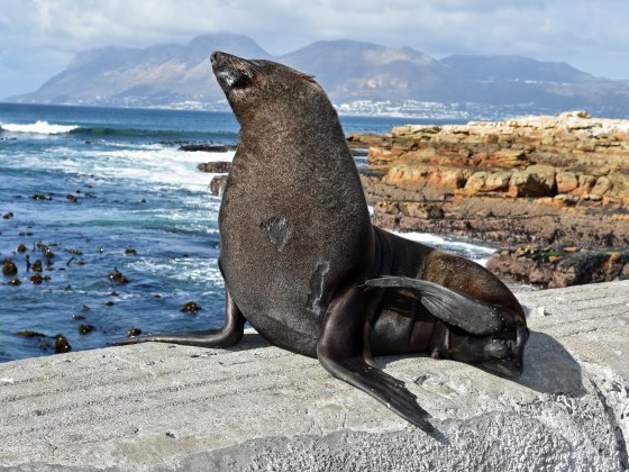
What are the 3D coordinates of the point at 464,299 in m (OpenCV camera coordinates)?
(0.69, 0.29, 3.77)

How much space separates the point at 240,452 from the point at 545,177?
21.7 meters

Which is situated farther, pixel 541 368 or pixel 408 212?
pixel 408 212

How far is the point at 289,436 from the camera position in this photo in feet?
9.79

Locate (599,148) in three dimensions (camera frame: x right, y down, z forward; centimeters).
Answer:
(1103, -337, 3198)

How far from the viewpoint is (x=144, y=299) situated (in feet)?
37.2

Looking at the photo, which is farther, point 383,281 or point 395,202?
point 395,202

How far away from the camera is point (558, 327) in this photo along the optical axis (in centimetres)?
473

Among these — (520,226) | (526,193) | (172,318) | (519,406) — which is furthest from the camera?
(526,193)

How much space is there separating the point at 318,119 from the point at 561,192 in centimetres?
2059

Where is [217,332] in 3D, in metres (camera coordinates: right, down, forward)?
(-0.50, 0.49, 4.20)

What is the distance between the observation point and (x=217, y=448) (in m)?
2.83

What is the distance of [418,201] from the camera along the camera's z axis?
73.4 feet

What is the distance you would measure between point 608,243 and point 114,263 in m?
10.3

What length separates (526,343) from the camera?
13.0 ft

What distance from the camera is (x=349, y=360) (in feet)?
12.1

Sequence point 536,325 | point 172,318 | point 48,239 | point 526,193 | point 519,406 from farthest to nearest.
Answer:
point 526,193
point 48,239
point 172,318
point 536,325
point 519,406

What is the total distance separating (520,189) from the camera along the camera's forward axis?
73.6ft

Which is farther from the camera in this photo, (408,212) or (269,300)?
(408,212)

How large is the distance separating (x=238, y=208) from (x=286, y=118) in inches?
18.8

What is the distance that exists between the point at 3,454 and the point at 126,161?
3674 centimetres

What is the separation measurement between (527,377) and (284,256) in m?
1.26

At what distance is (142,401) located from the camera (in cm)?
324
